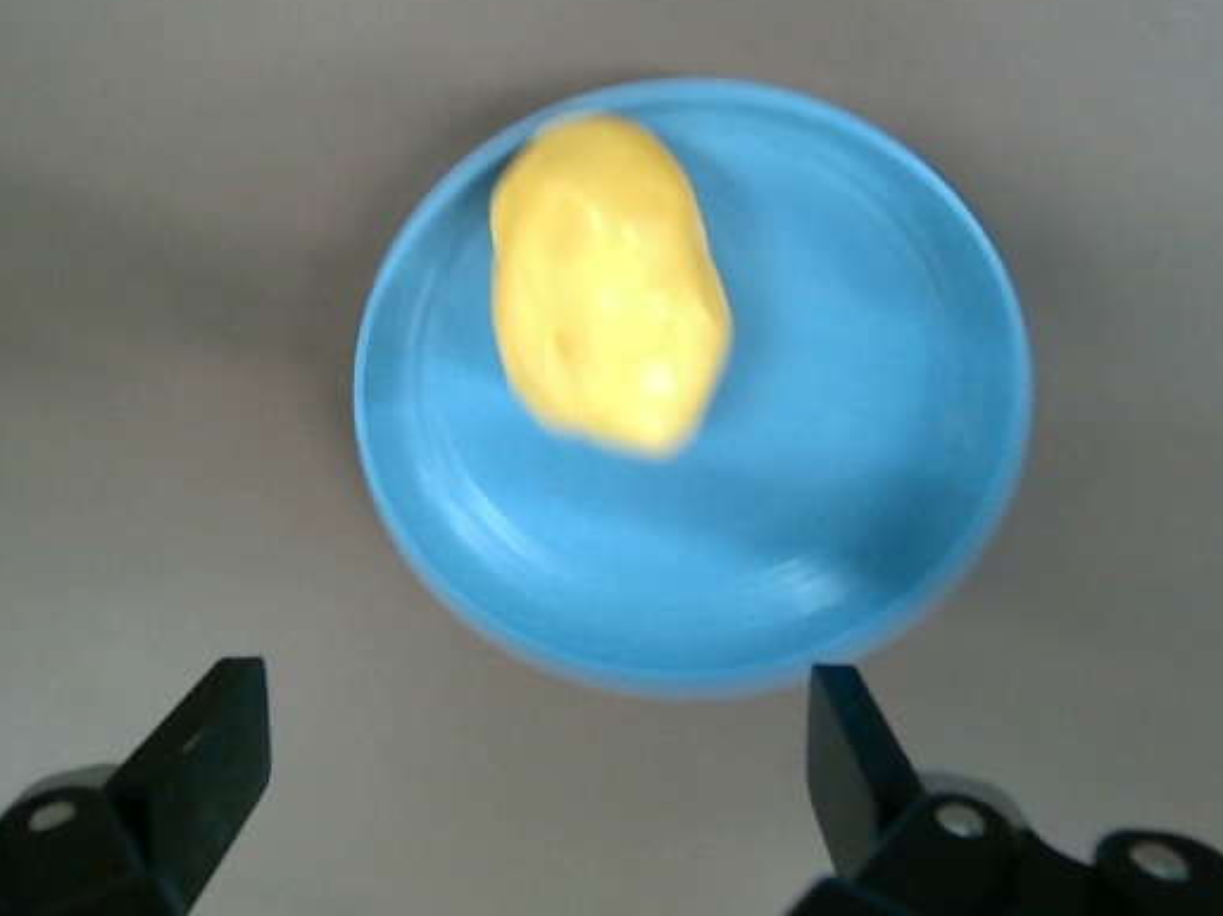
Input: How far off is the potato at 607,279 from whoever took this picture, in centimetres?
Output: 22.2
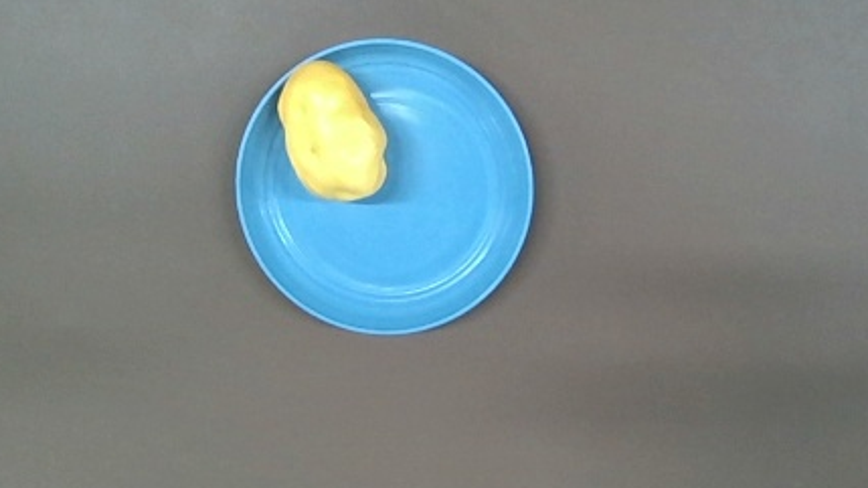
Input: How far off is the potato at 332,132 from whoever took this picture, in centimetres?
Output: 48.3
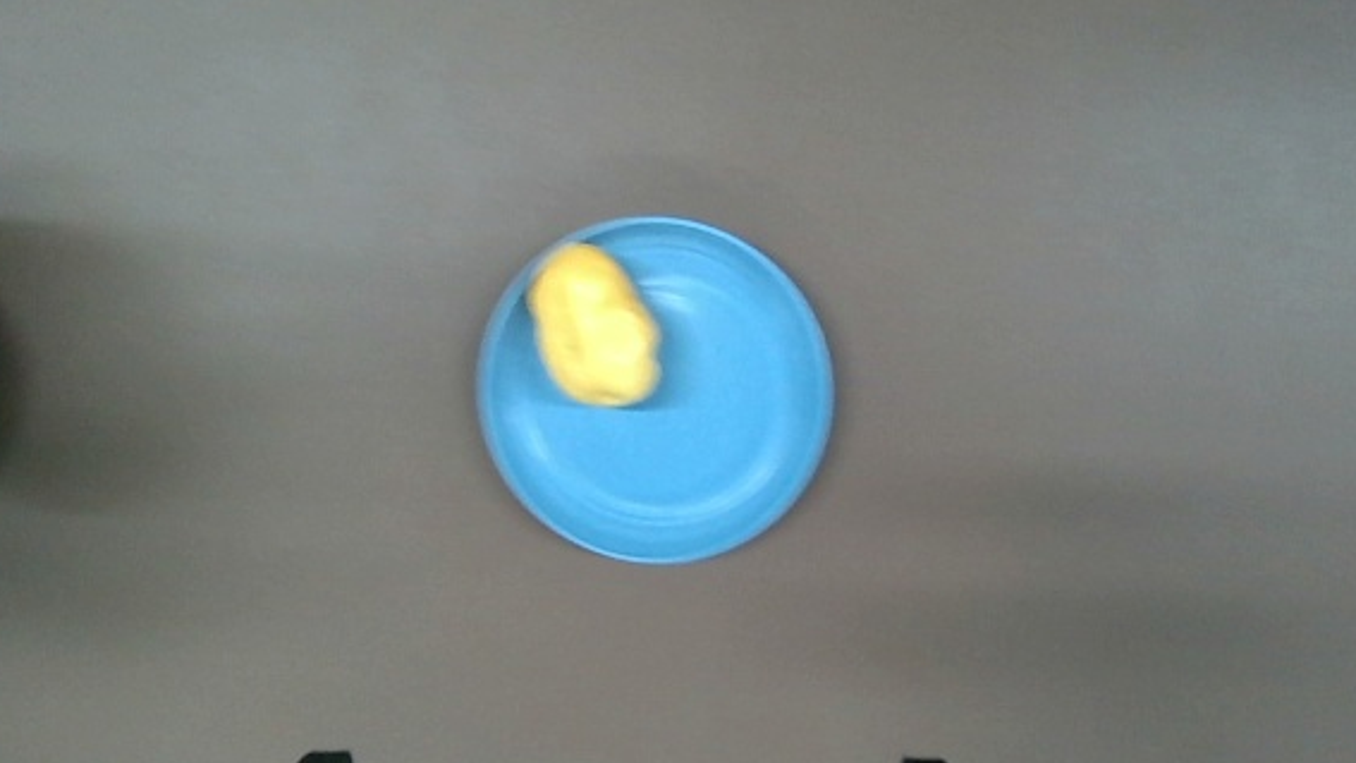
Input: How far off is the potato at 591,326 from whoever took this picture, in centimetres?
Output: 49.0
